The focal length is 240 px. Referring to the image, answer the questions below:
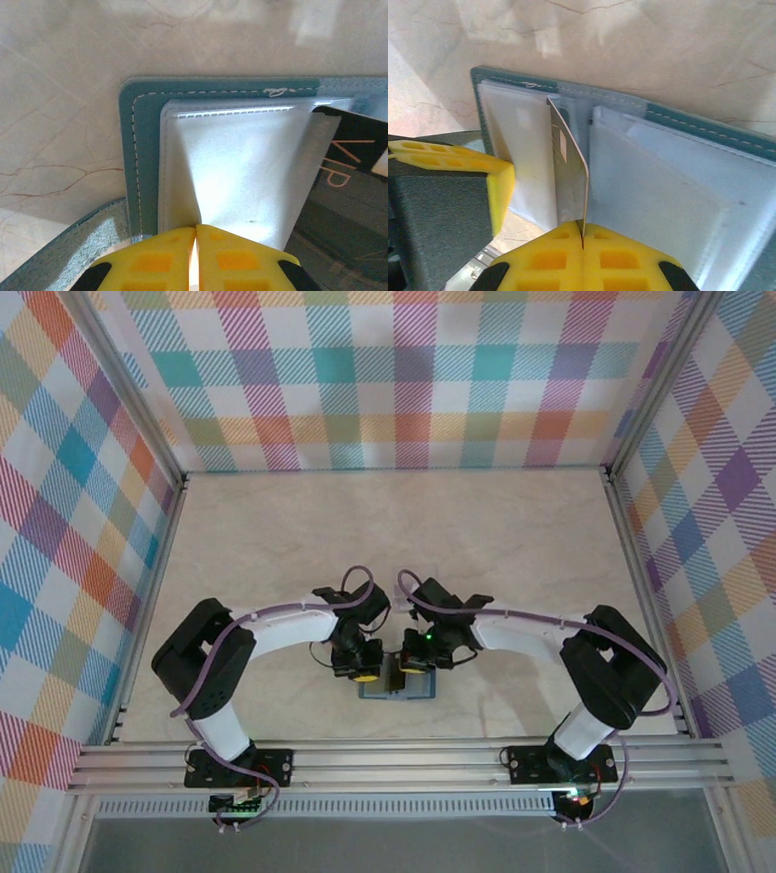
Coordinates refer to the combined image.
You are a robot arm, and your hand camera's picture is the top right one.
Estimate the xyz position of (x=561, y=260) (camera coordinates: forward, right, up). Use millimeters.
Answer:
(70, -5, -34)

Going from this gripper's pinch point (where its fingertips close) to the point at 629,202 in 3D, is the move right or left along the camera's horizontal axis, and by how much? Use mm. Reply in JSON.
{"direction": "right", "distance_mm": 21}

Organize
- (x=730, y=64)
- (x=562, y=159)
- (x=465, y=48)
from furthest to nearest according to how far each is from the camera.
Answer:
1. (x=465, y=48)
2. (x=562, y=159)
3. (x=730, y=64)

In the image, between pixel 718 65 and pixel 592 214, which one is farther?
pixel 592 214

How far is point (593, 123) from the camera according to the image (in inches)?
4.00

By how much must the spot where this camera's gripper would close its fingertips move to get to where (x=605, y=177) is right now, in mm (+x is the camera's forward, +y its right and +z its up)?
(16, 11, 21)

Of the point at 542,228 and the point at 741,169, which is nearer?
the point at 741,169

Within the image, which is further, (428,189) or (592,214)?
(592,214)

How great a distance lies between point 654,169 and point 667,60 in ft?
0.13

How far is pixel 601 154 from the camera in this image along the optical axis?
0.10 meters

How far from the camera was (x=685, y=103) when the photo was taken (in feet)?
0.27

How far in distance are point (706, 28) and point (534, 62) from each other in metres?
0.07

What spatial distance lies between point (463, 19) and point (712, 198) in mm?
140

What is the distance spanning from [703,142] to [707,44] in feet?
0.10

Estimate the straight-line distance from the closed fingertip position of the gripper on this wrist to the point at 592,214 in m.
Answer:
0.03

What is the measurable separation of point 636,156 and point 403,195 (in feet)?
0.29

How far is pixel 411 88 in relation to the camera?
0.592ft

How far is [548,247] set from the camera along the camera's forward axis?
71mm

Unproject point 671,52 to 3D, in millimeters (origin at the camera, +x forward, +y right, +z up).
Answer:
(78, 30, 31)

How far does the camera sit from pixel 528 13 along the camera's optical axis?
0.10m

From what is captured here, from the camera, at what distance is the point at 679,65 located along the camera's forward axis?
0.258ft

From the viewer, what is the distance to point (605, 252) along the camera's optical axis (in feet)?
0.23

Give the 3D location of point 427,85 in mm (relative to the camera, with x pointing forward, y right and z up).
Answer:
(166, -107, 43)

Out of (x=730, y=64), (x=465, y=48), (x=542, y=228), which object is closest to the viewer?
(x=730, y=64)

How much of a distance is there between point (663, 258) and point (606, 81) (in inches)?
2.56

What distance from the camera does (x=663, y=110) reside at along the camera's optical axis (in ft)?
0.28

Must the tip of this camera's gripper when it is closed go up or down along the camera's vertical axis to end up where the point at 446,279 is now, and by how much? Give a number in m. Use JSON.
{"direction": "down", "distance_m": 0.024}
